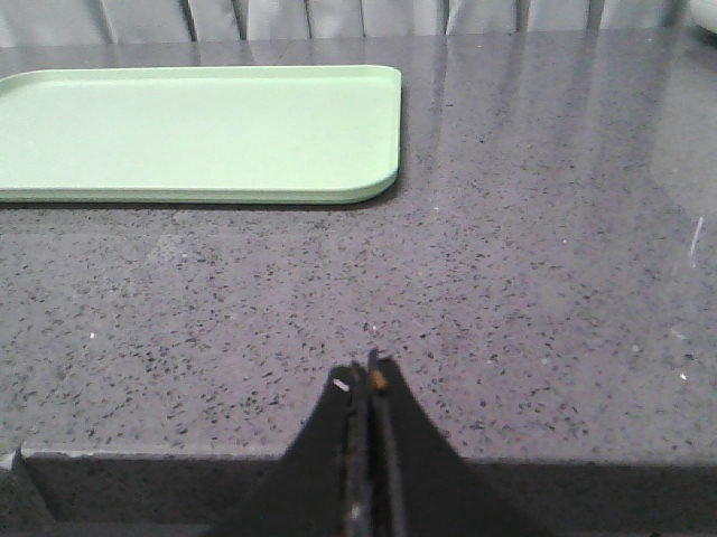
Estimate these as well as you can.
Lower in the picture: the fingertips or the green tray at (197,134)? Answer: The fingertips.
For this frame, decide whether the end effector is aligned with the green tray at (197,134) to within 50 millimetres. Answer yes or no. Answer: No.
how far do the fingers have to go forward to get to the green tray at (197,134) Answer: ~31.6 centimetres.
